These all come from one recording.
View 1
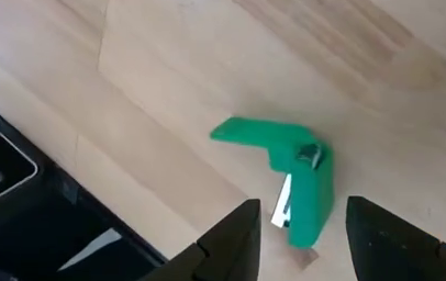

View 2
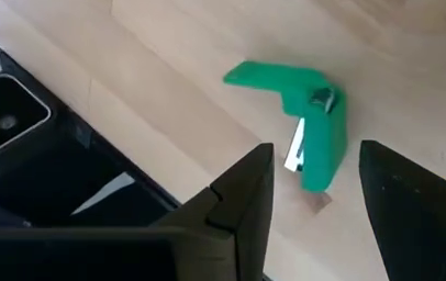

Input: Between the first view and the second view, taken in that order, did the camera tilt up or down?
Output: down
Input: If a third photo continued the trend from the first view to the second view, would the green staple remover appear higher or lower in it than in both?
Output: higher
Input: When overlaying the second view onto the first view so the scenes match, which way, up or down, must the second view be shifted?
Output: down
